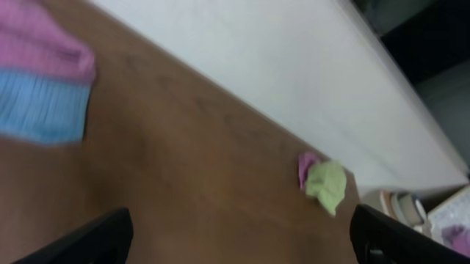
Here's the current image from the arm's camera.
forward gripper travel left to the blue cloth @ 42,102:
0.256 meters.
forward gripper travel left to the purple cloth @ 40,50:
0.312 meters.
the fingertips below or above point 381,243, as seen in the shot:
Above.
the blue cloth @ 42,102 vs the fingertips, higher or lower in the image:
Higher.
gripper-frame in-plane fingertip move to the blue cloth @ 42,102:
0.282 meters left, 0.039 meters down.
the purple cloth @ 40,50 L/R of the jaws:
Left.
